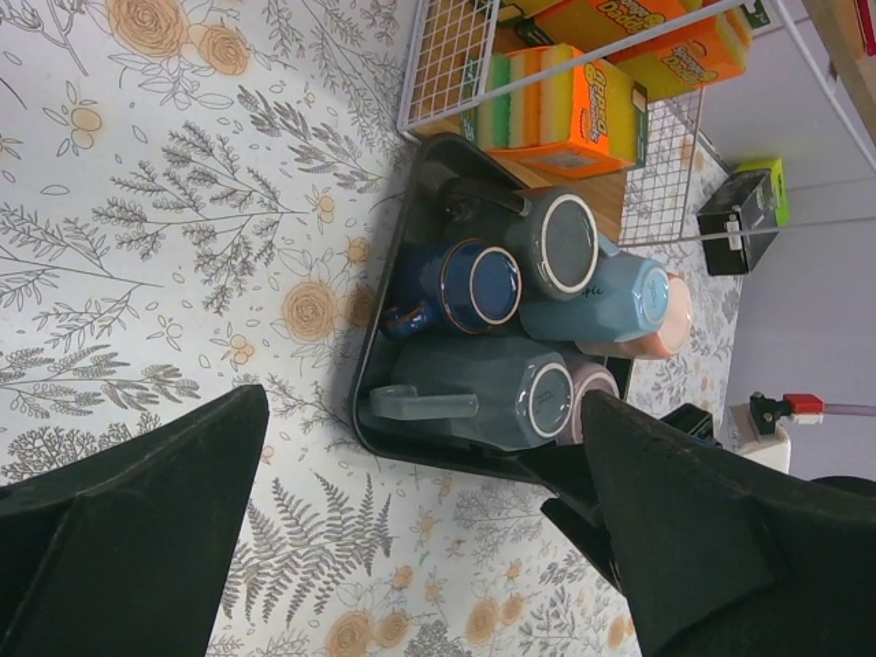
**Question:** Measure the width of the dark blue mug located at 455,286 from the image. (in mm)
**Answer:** 61 millimeters

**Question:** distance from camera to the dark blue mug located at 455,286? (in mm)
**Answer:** 337 millimeters

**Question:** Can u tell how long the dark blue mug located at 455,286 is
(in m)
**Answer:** 0.089 meters

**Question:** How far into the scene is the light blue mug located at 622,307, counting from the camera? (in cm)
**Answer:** 41.6 centimeters

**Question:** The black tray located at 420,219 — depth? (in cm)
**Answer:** 40.6 centimeters

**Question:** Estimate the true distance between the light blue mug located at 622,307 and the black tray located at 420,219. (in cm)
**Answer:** 16.9 centimeters

